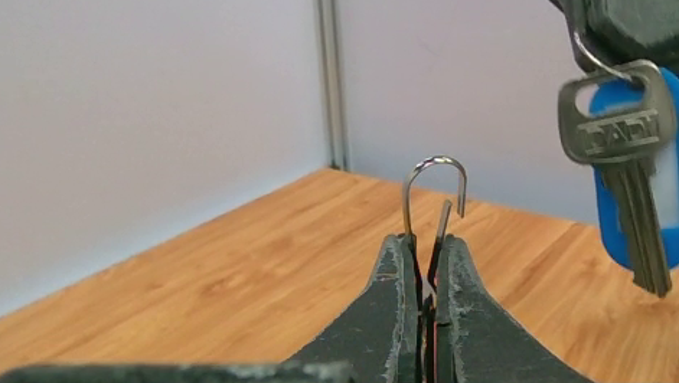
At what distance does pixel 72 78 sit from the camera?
0.757m

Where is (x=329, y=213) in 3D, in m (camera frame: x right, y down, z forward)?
(-0.011, 0.031, 0.899)

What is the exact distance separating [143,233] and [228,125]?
19.3cm

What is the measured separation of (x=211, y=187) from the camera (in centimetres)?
93.4

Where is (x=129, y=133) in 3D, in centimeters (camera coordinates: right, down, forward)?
(-25.8, -7.3, 82.1)

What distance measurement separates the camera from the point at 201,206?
3.043ft

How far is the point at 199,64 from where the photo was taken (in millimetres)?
881

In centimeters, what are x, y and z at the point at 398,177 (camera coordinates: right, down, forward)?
(10.4, -2.4, 106.9)

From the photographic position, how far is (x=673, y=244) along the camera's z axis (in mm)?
129

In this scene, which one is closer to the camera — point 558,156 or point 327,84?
point 558,156

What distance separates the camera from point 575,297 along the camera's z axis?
64.3cm

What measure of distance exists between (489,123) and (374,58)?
8.91 inches

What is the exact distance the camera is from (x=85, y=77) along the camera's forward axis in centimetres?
76.8

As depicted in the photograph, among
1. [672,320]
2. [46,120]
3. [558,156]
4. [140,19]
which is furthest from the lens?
[558,156]

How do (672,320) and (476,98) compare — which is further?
(476,98)

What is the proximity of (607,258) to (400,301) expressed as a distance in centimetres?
68.4

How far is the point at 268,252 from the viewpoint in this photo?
31.75 inches

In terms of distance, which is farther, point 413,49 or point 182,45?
point 413,49

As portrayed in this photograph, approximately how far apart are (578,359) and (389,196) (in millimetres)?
443

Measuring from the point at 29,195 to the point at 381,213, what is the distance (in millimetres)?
424

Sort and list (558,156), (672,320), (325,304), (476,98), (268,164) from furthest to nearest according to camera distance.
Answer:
(268,164), (476,98), (558,156), (325,304), (672,320)

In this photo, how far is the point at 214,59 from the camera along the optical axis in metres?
0.896
